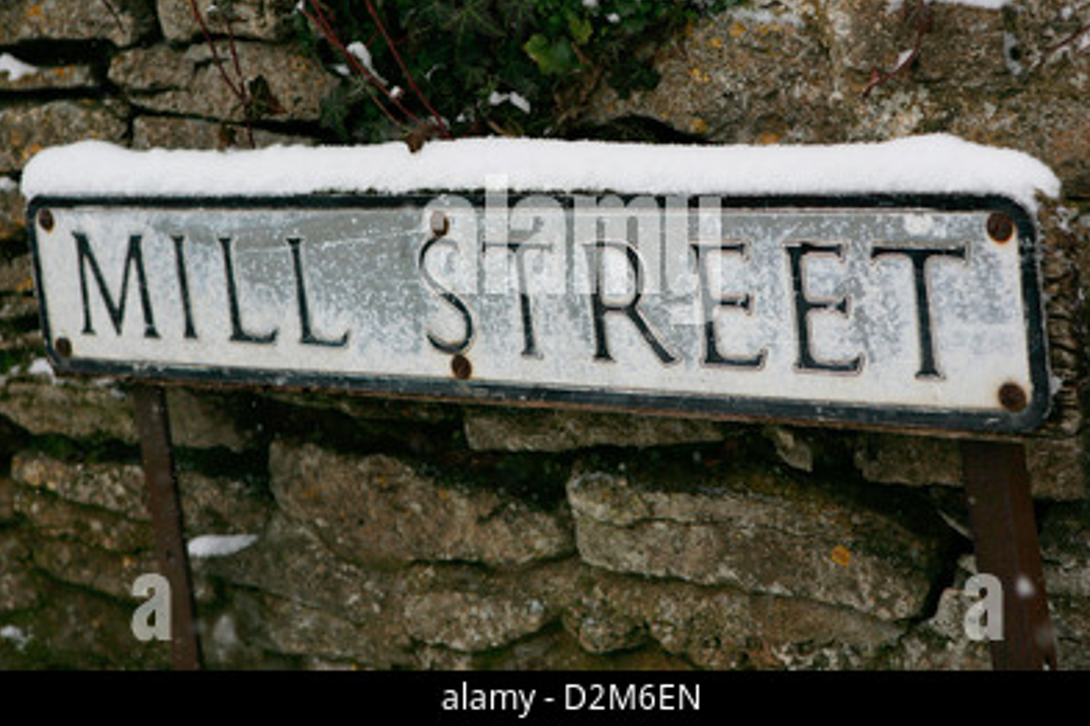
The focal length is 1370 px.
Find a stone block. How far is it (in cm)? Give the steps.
Pixel: (758, 536)
Edge pixels: (572, 505), (938, 566)
Apparent size = √((938 − 572)² + (566 − 505)²) = 371 px
Physical size ≈ 31.0 cm
Depth = focal length × physical size ÷ apparent size = 1370 × 31.0 ÷ 371 = 114.5 cm
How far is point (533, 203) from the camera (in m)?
1.053
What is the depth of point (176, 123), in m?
1.348
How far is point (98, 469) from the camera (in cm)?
144.0
